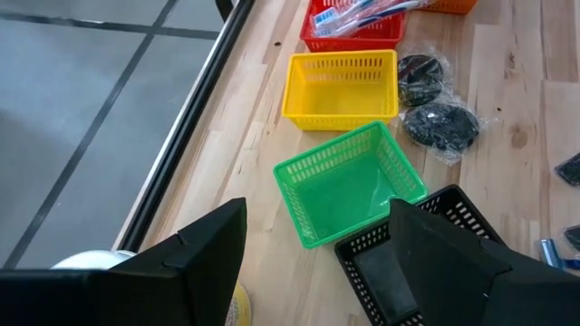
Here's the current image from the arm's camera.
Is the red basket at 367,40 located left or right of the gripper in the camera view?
Right

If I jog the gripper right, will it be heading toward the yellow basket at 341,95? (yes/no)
Yes

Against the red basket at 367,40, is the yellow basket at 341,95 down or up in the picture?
Down

